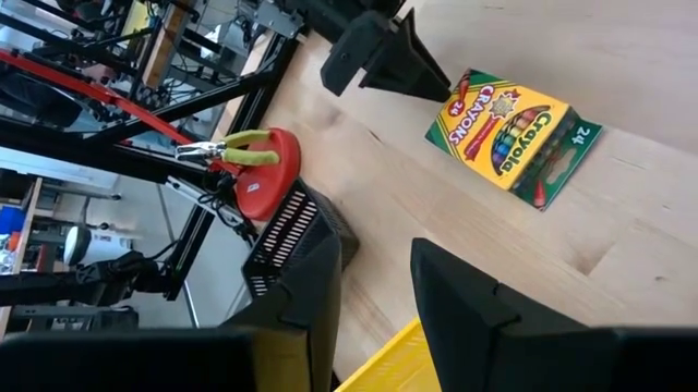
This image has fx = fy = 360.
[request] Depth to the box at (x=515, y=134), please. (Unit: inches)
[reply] Its depth is about 10.3 in.
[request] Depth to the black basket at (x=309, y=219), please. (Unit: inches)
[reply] Its depth is about 17.6 in.
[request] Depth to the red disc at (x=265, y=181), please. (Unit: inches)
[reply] Its depth is about 20.7 in.
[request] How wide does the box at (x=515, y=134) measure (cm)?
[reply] I'd put it at 7.0 cm.
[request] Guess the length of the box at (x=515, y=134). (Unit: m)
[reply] Somewhere around 0.114 m.
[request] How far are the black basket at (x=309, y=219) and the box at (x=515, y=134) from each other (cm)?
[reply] It comes to 26.4 cm.
